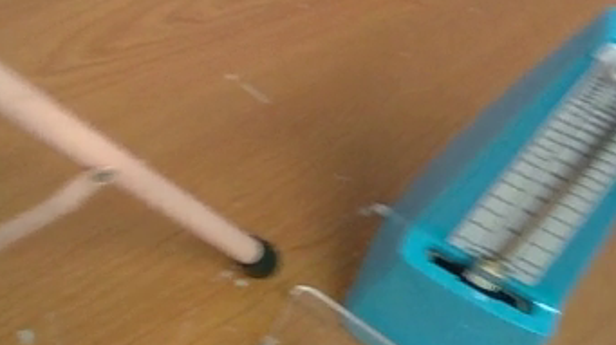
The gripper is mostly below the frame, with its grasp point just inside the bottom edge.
Prompt: how far till the fingertips are even with the blue metronome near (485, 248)
Response: Along the tool axis, the blue metronome sits beyond the tool tip by 0.193 m.

Prompt: On which side, left or right, of the fingers is the blue metronome?
Response: To center on the blue metronome, the arm must translate right.

